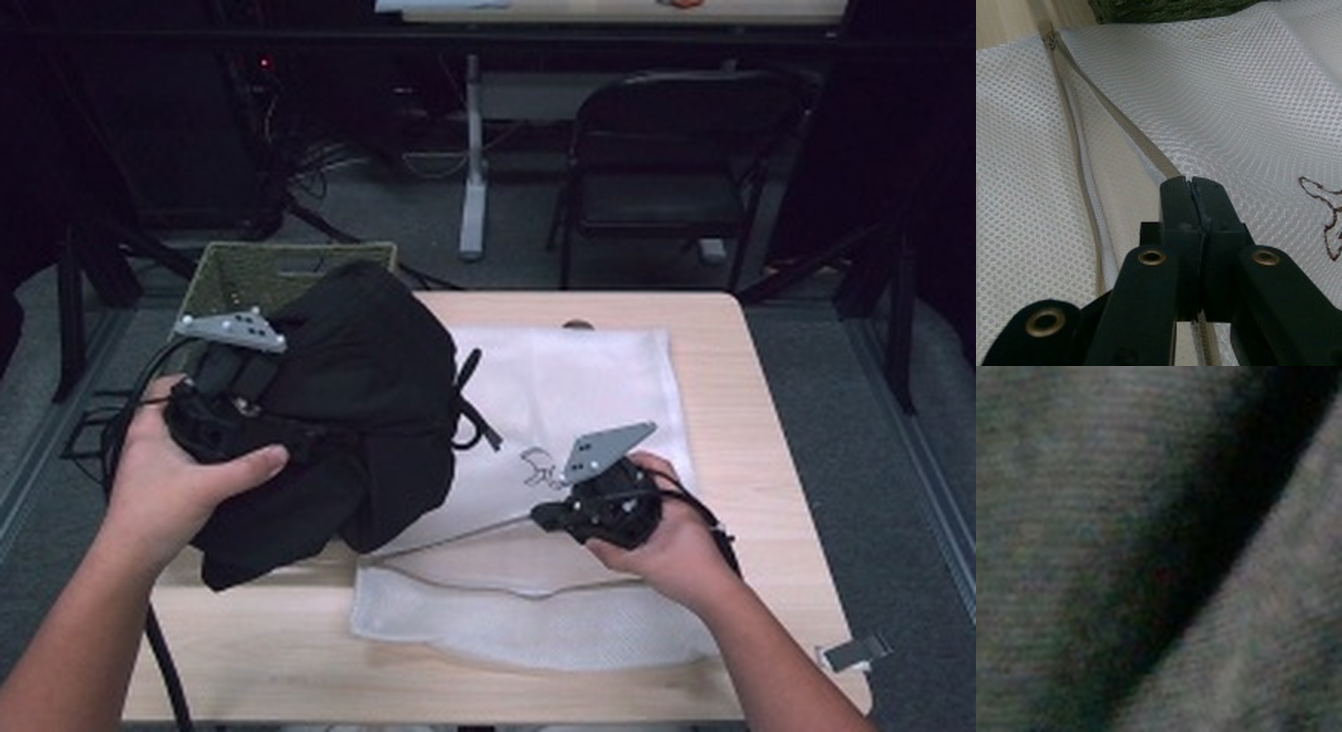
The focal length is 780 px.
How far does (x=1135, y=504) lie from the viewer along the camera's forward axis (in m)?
0.064

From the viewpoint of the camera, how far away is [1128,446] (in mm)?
64

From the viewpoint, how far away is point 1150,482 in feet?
0.210

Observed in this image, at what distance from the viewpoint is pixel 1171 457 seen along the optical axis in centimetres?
6.4

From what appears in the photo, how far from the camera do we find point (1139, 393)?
0.209ft

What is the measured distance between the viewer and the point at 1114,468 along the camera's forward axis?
0.211ft

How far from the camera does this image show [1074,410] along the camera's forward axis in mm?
66
